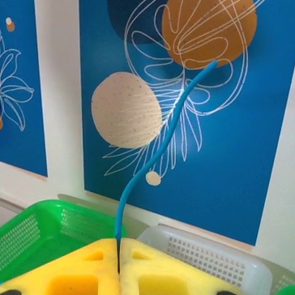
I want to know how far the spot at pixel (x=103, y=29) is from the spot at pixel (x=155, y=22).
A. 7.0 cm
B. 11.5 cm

B

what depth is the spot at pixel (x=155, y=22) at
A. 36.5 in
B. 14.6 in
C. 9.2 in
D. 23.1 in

D

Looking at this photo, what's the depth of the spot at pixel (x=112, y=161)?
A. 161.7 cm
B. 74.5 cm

B

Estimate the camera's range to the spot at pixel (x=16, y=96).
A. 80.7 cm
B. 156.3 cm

A

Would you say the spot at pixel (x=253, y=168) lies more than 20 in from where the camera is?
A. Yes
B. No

A

